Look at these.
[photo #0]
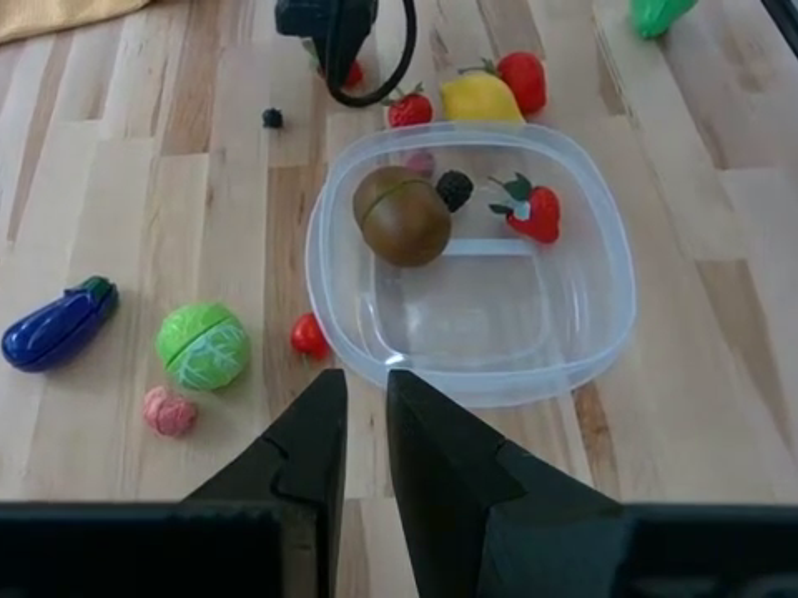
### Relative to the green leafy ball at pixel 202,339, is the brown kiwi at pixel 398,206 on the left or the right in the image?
Right.

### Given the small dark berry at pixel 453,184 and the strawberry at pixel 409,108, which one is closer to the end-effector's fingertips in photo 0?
The small dark berry.

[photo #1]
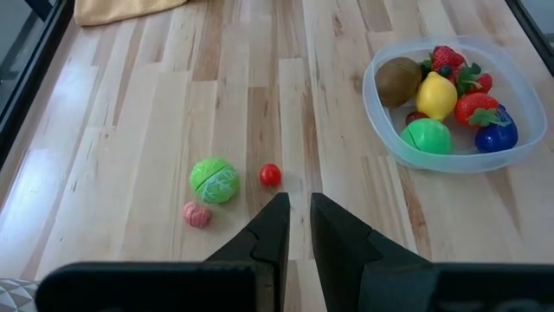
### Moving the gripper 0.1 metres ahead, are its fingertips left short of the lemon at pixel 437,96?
Yep.

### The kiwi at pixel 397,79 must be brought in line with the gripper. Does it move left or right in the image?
Left.

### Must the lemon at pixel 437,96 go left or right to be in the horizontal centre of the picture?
Left.

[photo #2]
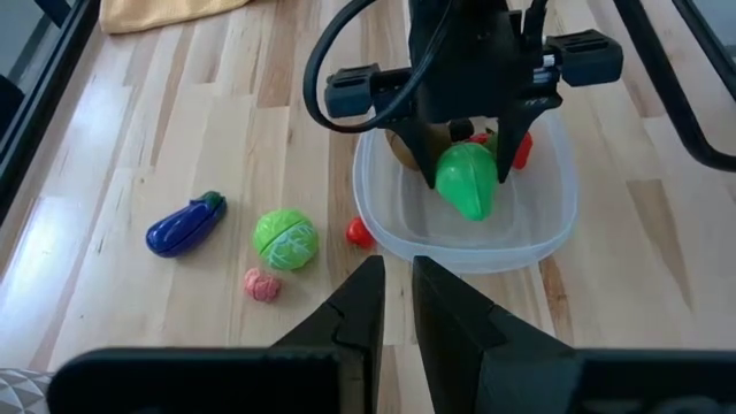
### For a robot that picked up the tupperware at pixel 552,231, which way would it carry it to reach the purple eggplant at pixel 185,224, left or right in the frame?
Left.

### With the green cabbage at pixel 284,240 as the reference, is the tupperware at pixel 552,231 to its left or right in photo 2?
Right.

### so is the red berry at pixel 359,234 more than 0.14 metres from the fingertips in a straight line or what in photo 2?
Yep.

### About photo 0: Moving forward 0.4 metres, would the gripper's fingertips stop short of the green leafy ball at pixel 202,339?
Nope.

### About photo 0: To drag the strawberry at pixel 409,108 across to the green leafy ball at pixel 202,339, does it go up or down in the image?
Down.

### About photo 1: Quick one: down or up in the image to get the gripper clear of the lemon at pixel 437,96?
Down.

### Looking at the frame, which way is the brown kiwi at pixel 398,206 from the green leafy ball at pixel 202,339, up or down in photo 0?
Up.

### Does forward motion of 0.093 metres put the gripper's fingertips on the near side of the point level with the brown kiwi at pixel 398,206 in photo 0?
Yep.

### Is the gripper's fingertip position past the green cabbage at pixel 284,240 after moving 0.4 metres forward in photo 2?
Yep.

